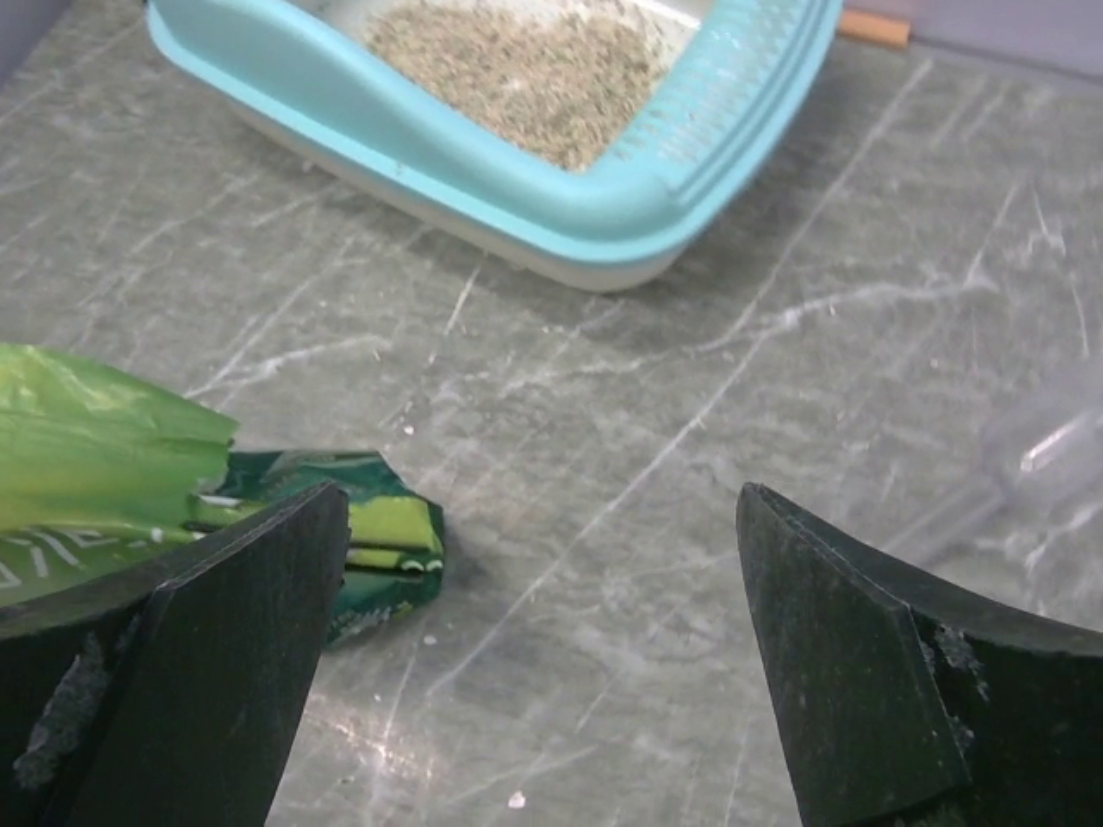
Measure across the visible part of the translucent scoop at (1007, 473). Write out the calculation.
Real size ~ 5.5 cm
Opposite edges: (980, 434), (1032, 507)
Size in the image = sqrt((1032 - 980)**2 + (507 - 434)**2) = 90 px
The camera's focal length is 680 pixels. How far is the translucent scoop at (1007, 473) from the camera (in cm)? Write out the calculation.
Distance = focal length * real size / size in the image = 680 * 5.5 / 90 = 41.6 cm
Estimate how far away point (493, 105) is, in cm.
56.2
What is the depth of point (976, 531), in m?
0.427
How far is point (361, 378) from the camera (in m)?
0.494
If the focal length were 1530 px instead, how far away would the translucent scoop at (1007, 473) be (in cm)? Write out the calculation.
Distance = focal length * real size / size in the image = 1530 * 5.5 / 90 = 93.5 cm
